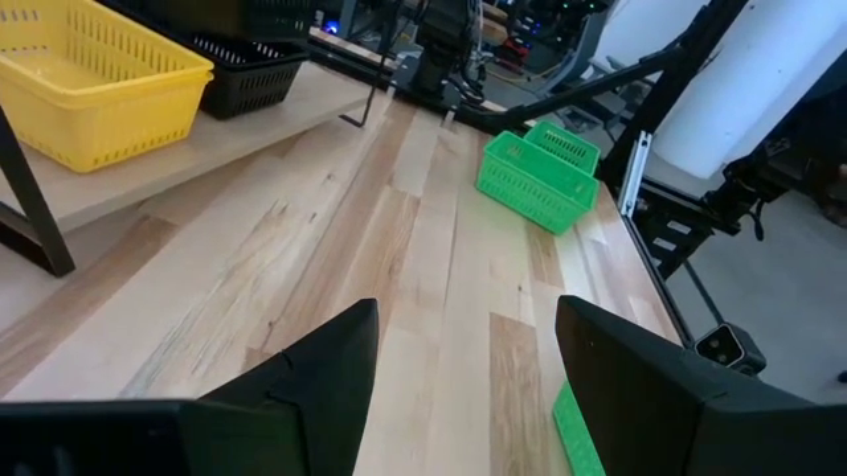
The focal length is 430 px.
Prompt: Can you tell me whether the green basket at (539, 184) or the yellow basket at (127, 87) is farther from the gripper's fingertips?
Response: the green basket

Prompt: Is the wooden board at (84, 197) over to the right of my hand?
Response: no

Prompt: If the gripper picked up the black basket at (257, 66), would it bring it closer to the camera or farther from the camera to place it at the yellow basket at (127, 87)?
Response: closer

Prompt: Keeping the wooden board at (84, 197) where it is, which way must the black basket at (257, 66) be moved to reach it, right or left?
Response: left

